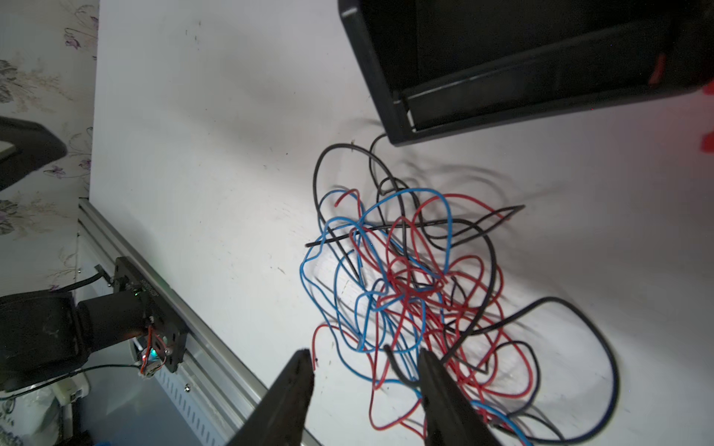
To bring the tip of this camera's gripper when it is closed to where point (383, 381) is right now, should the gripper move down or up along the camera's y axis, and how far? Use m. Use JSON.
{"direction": "down", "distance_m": 0.061}

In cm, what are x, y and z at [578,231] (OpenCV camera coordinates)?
(11.2, 0.5, 12.8)

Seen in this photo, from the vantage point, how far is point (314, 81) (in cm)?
20.2

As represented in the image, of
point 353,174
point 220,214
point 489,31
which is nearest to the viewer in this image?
point 489,31

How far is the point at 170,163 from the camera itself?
318mm

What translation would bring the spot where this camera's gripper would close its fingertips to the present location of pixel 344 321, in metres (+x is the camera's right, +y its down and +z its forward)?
(-0.013, 0.025, 0.107)

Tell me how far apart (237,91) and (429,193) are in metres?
0.215

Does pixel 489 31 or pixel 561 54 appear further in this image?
pixel 489 31

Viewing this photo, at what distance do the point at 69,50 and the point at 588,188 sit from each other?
71.5 cm

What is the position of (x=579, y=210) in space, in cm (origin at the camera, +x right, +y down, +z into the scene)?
(11.2, -0.5, 12.7)

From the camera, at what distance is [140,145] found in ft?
1.166

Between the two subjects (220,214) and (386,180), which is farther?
(220,214)

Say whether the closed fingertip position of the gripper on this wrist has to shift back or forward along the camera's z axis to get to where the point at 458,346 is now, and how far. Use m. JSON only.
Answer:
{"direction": "forward", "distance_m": 0.052}

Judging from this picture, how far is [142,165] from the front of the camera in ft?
1.162

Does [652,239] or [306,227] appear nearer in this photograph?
[652,239]

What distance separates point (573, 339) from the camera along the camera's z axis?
0.132m

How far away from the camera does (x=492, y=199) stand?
0.146 meters

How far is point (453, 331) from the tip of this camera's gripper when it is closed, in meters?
0.087

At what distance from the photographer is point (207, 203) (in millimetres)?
285

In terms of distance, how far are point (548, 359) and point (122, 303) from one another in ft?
1.510

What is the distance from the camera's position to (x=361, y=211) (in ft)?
0.617

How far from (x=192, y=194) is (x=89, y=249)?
1.231 ft

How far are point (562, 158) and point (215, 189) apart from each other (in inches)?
11.87

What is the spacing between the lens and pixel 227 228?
0.269 m

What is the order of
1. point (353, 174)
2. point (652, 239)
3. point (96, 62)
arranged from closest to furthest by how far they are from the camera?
point (652, 239) → point (353, 174) → point (96, 62)

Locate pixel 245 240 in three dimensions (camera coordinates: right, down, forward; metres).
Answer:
(-0.116, 0.018, 0.255)

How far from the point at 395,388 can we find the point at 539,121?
0.186 meters
